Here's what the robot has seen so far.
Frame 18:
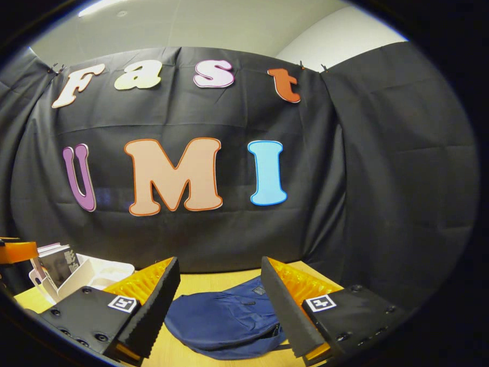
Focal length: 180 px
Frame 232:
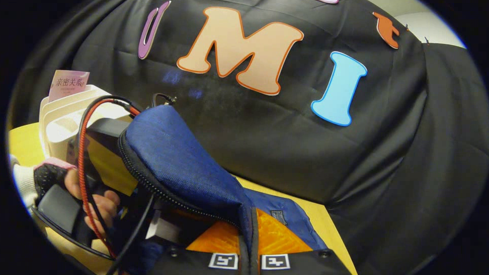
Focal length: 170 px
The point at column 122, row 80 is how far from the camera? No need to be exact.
It's about 55 cm away.
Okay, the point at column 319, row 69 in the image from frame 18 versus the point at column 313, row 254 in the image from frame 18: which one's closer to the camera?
Pretty sure it's the point at column 313, row 254 in the image from frame 18.
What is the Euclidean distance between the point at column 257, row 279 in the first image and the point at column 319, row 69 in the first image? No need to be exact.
My estimate is 151 cm.
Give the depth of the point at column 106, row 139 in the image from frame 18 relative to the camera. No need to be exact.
Maybe 49 cm.
